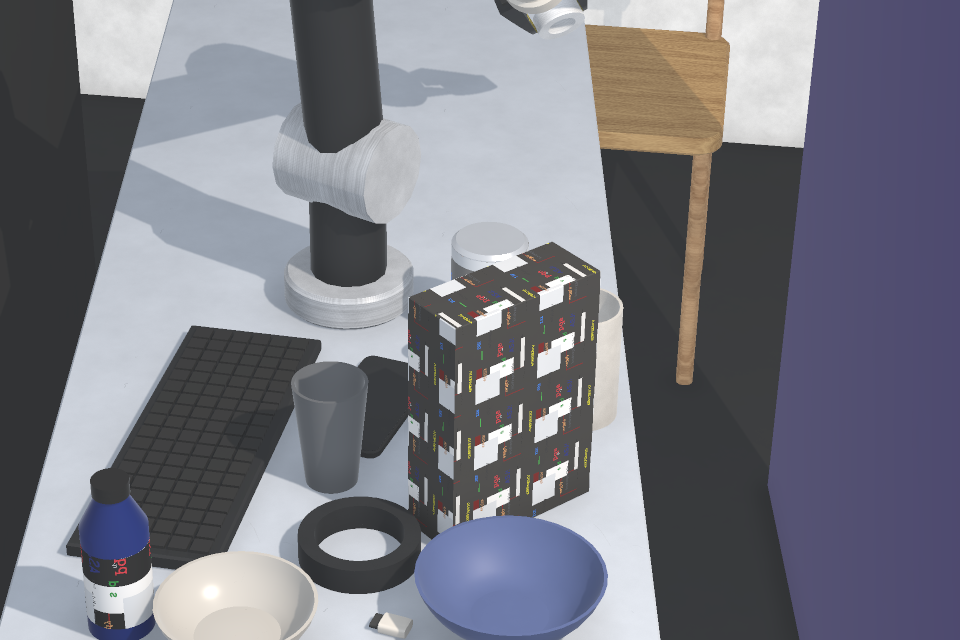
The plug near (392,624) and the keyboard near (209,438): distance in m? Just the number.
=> 0.30
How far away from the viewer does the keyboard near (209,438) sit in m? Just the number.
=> 1.95
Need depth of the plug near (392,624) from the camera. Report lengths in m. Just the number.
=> 1.75
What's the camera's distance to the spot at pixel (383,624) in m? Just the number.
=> 1.75
